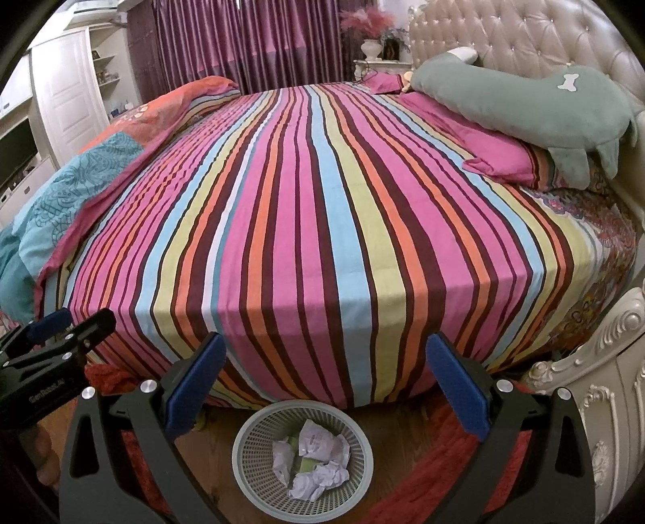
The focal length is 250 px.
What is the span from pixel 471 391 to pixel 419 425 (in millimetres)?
630

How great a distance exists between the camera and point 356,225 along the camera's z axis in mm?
304

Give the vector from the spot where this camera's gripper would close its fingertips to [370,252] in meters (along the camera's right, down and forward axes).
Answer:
(0.048, -0.050, 0.146)

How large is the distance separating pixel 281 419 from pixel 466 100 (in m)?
0.805

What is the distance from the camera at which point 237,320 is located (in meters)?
0.253

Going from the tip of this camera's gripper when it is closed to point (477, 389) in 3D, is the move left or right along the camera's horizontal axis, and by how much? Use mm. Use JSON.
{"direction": "right", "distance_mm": 50}

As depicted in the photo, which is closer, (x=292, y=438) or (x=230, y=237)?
(x=230, y=237)

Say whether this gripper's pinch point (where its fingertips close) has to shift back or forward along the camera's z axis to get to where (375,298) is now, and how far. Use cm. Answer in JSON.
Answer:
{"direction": "forward", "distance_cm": 11.7}

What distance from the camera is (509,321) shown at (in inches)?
10.89

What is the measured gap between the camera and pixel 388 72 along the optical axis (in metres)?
1.037

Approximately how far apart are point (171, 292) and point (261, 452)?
39.5 cm

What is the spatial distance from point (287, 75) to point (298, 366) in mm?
2905

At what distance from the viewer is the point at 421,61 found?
1.125 meters

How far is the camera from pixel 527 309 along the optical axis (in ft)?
0.874

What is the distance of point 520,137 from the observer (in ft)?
1.046

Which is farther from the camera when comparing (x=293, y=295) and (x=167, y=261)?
(x=167, y=261)

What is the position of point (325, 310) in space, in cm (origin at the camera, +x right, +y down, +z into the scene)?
(-0.2, 4.7, 24.9)

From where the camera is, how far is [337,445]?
445 millimetres

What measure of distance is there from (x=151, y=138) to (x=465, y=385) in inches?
39.14

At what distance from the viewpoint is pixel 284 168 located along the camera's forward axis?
0.425m

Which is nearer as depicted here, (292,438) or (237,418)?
(292,438)

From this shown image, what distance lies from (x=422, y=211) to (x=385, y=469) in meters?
0.610

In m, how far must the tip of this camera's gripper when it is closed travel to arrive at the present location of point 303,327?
0.130

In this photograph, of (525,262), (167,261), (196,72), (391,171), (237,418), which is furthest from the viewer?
(196,72)

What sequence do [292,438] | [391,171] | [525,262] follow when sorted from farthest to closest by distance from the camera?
[292,438] → [391,171] → [525,262]

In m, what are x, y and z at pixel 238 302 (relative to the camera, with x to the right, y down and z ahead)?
(-0.097, 0.041, 0.255)

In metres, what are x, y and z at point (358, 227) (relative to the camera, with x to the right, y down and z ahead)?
(0.038, -0.045, 0.301)
